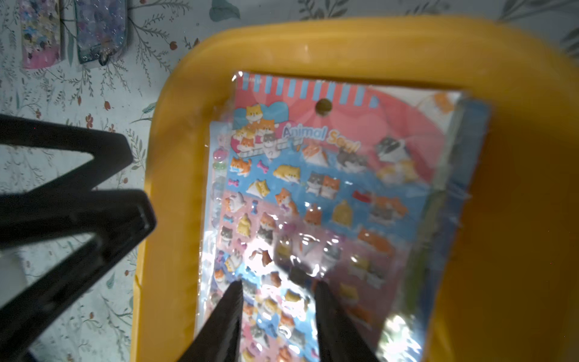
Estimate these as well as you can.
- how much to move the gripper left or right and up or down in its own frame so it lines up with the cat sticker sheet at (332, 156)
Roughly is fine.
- 2 cm right, then 5 cm up.
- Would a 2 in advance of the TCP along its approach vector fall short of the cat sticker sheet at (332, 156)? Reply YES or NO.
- NO.
